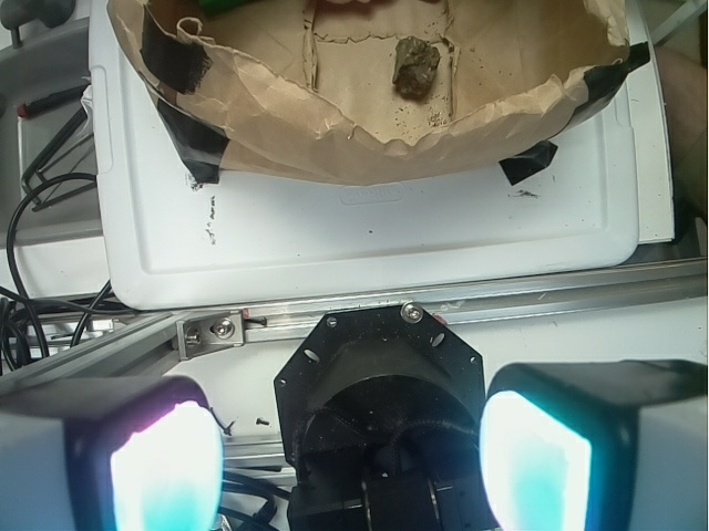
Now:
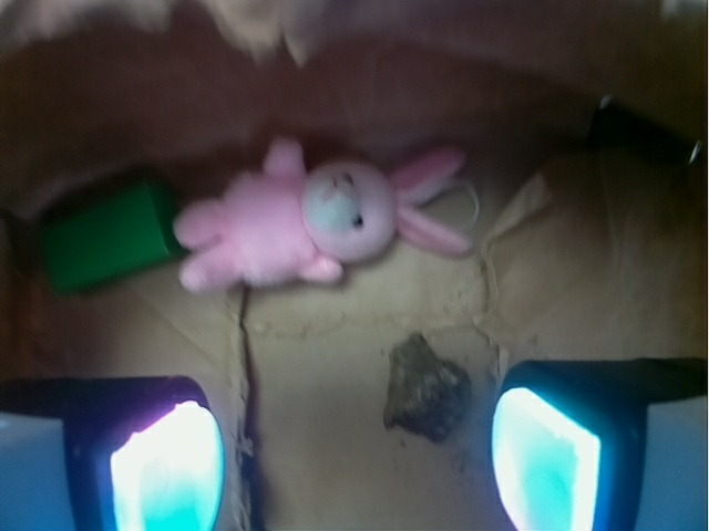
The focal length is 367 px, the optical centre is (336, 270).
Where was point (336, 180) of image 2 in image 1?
out of view
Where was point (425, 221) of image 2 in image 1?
out of view
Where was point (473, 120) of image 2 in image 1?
out of view
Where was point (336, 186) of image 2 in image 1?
out of view
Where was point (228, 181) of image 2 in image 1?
out of view
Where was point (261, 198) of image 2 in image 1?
out of view
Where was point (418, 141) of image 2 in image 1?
out of view
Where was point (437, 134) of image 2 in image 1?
out of view
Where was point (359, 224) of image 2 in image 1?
out of view
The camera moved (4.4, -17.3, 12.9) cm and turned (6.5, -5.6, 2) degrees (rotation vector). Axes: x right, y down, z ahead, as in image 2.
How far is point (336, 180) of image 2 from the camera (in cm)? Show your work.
Match in image 1: out of view, so can't triangulate
Depth by eye ≈ 12.1 cm
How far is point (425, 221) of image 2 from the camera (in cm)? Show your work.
Match in image 1: out of view, so can't triangulate
Depth by eye ≈ 14.2 cm
